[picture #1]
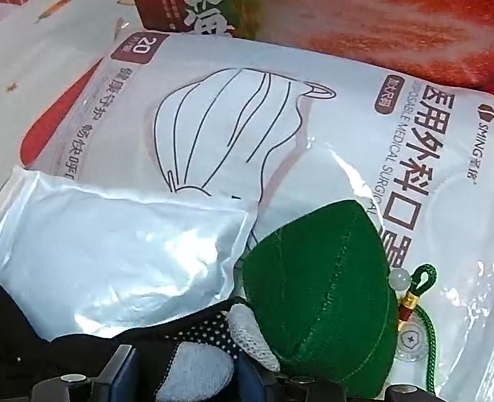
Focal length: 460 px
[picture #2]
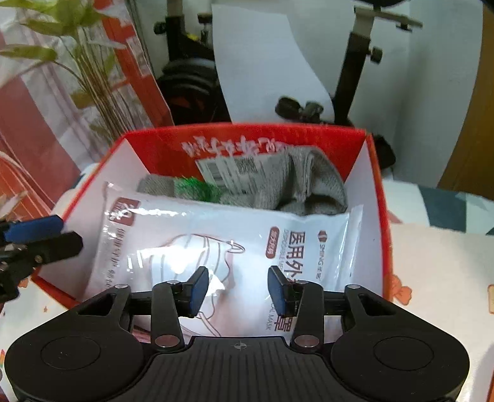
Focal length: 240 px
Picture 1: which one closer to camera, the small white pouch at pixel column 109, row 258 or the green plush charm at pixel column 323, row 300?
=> The green plush charm.
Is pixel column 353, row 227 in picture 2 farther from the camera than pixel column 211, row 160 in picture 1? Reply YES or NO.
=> NO.
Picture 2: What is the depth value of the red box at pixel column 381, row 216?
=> 151 millimetres.
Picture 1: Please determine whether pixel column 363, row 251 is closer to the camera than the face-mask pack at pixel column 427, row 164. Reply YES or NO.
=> YES.
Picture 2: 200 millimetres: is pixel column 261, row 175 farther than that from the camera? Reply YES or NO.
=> YES.
